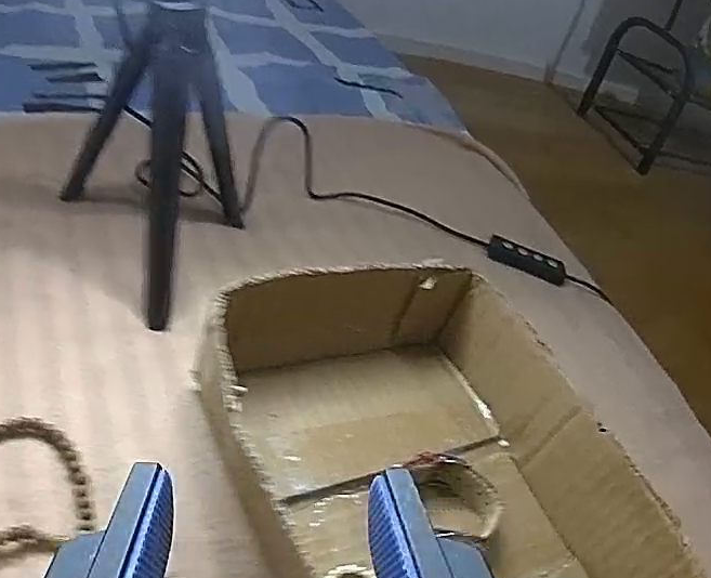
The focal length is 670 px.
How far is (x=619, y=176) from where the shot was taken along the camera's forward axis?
1.677m

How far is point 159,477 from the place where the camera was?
0.109m

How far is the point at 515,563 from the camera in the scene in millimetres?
309

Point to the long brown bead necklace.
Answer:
(14, 531)

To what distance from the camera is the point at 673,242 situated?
1.494 metres

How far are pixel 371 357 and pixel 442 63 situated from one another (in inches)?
66.50

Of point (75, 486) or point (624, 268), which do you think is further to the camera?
point (624, 268)

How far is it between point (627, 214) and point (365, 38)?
90.2cm

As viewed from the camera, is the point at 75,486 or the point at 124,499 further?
the point at 75,486

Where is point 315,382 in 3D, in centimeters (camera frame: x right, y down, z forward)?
(-2.1, 5.0, 35.6)

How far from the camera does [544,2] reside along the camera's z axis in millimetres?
1901

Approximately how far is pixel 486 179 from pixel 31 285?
0.435m

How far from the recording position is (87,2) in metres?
0.743

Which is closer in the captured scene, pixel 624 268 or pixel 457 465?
pixel 457 465

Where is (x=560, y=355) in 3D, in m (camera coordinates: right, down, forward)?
(0.146, 0.046, 0.458)

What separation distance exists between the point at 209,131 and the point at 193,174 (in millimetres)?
95

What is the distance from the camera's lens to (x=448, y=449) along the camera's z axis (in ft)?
1.148

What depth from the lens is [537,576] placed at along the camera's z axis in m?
0.306
